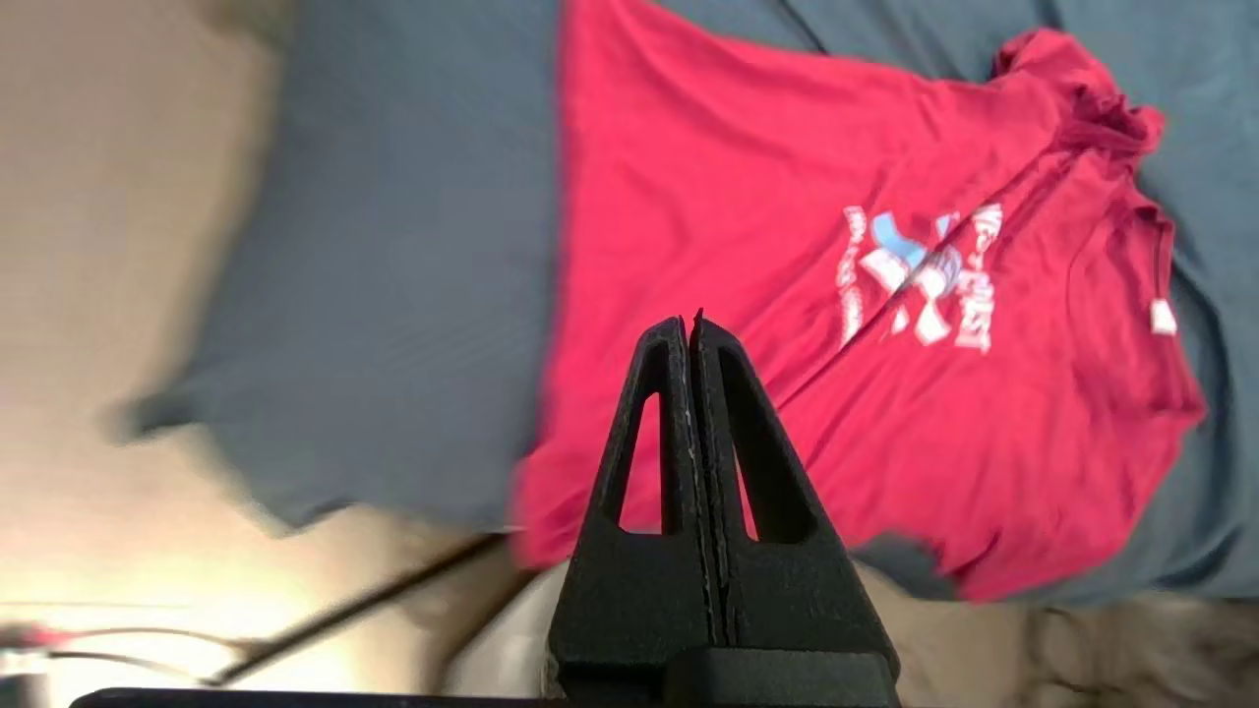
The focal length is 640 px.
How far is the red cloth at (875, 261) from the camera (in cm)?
49.2
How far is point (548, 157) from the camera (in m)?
0.394
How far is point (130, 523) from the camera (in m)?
0.822
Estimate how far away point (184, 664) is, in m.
0.809
